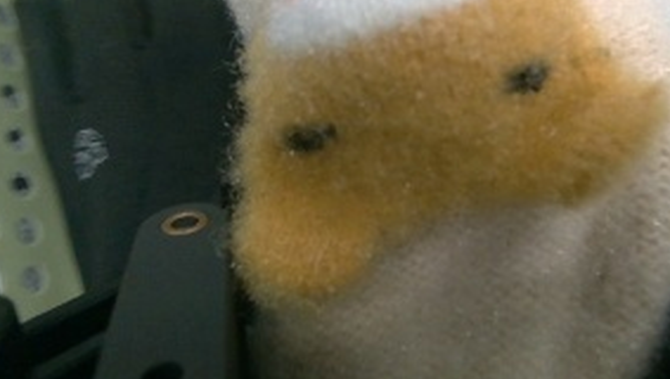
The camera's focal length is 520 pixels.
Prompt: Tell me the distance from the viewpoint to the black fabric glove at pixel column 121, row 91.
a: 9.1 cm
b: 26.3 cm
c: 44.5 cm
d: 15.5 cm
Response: d: 15.5 cm

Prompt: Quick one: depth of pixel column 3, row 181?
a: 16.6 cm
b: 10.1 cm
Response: a: 16.6 cm

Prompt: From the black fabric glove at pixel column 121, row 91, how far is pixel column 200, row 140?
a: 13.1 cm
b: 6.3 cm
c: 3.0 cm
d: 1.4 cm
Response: c: 3.0 cm

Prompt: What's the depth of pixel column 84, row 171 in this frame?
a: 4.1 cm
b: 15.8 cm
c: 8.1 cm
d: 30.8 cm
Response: b: 15.8 cm

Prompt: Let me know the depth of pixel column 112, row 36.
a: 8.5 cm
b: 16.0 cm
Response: b: 16.0 cm

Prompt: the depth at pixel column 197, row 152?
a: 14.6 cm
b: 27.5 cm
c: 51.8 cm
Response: a: 14.6 cm

